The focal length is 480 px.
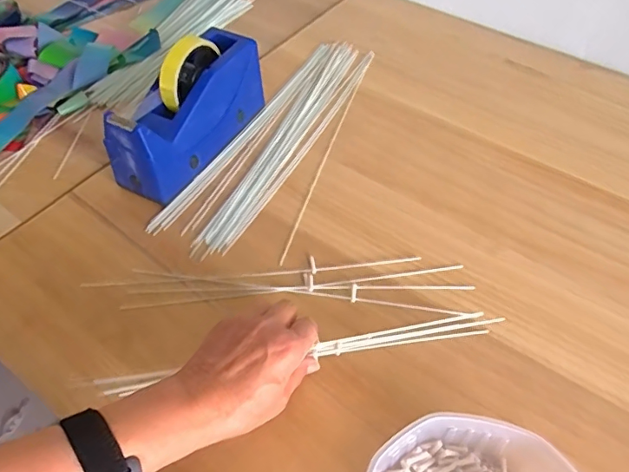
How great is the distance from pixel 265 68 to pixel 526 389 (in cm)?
51.0

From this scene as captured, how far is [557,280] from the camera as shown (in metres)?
0.475

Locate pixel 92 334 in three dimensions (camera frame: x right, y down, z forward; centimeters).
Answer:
(-19.3, 8.5, 42.0)

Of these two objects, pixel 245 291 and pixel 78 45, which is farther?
pixel 78 45

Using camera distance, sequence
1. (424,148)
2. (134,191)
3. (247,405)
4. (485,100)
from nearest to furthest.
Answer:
(247,405), (134,191), (424,148), (485,100)

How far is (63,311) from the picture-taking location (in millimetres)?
437

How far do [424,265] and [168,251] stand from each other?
10.03 inches

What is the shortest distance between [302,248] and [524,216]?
9.57 inches

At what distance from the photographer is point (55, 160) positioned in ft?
1.864

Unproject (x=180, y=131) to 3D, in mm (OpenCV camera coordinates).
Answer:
(-136, -107, 494)

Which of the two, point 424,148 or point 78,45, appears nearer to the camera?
point 424,148

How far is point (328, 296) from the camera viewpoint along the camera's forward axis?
0.451m

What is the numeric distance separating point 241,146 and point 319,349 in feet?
0.932

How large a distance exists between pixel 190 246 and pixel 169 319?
8.2 cm

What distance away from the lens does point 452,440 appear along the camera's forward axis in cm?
36.3

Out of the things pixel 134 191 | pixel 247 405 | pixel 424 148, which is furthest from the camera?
pixel 424 148

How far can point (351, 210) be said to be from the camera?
52.2cm

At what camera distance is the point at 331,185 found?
0.545 metres

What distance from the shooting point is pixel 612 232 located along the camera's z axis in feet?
1.677

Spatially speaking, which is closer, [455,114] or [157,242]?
[157,242]

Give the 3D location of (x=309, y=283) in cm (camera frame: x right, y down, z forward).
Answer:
(-0.5, 4.5, 45.9)

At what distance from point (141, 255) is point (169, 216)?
5.2 cm

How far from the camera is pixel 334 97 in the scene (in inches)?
25.18
